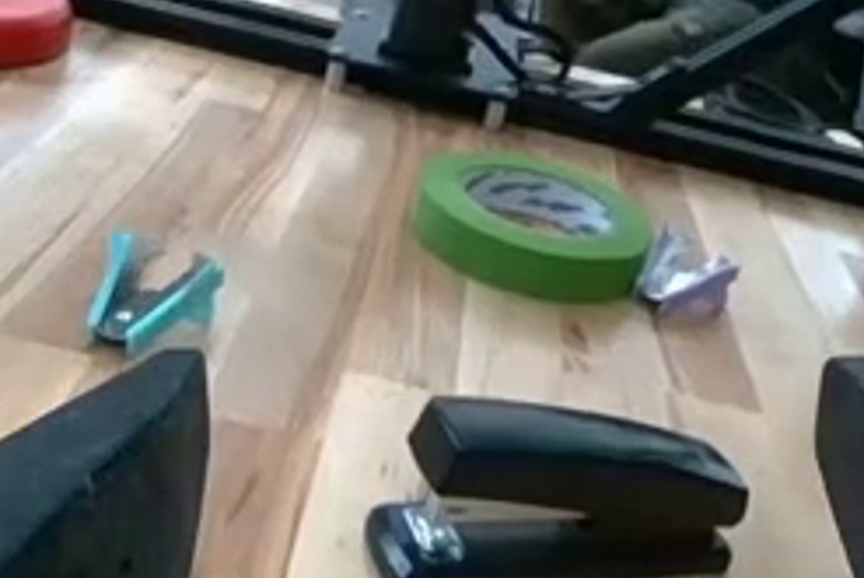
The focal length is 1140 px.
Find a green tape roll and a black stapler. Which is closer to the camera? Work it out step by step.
Green tape roll: pixel (526, 222), depth ≈ 56.6 cm
Black stapler: pixel (648, 488), depth ≈ 35.5 cm
Compare the depths: 35.5 < 56.6
Closer to the camera: black stapler
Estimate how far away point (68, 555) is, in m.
0.073
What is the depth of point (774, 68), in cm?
88.0
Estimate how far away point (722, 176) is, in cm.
77.1
